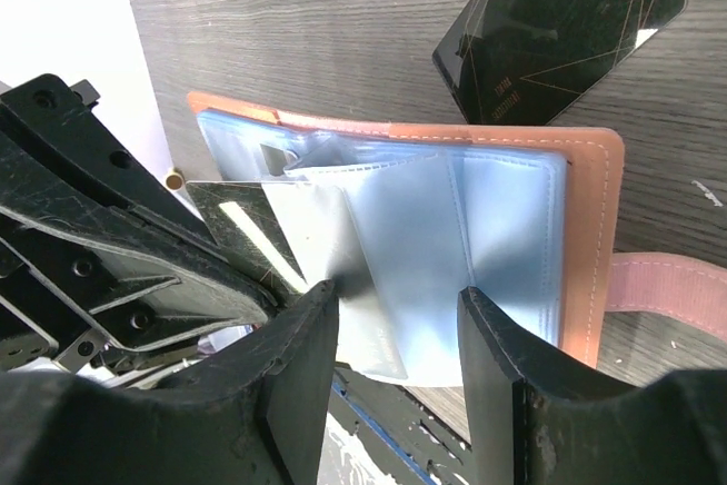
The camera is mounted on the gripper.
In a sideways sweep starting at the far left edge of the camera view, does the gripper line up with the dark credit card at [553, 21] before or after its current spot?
after

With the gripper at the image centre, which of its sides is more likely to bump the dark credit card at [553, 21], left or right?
right

